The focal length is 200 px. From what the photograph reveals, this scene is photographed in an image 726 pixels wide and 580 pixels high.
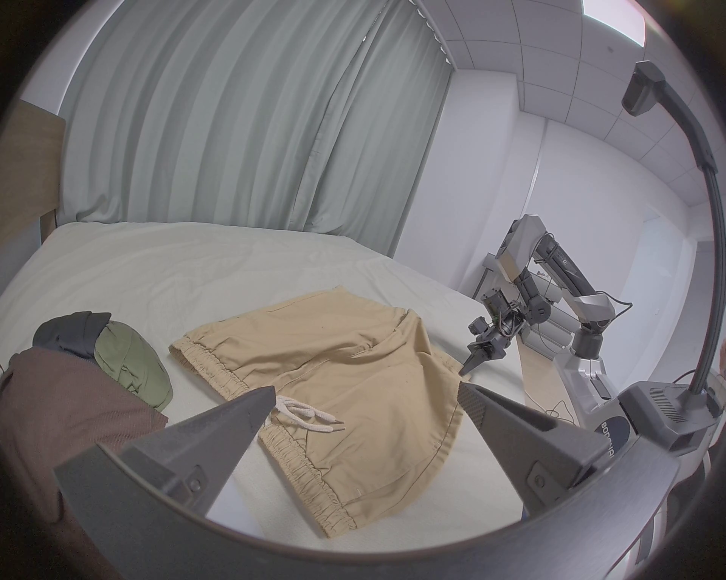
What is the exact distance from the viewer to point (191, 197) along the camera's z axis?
29.17 inches

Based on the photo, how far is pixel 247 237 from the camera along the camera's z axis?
0.83 metres

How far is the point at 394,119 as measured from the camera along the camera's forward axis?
4.451 feet

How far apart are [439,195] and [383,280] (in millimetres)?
1732

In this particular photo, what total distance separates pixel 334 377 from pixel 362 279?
50.8 cm

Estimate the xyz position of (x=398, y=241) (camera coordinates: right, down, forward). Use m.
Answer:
(0.413, -0.578, 2.234)

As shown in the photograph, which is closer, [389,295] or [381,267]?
[389,295]

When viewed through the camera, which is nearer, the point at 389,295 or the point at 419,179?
the point at 389,295

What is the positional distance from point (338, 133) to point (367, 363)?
4.858 feet

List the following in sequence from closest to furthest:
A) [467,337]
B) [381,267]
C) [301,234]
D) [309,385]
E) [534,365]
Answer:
[309,385] → [467,337] → [381,267] → [301,234] → [534,365]

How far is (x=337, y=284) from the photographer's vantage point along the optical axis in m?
0.64

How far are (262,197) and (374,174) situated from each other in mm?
985

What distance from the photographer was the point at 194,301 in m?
0.32

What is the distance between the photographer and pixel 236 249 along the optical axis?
0.64 m

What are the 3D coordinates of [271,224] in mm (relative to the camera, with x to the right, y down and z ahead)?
(-610, -441, 1199)

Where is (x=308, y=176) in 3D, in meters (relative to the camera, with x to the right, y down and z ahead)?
(-0.359, -0.747, 1.152)

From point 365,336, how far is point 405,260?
2.05 metres

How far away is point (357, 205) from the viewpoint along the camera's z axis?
64.33 inches

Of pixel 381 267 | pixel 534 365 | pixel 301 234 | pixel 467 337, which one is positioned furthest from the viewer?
pixel 534 365

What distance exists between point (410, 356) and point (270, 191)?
1220mm

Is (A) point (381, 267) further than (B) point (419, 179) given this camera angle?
No

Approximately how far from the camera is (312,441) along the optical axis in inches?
7.13

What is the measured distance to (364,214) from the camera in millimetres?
1751
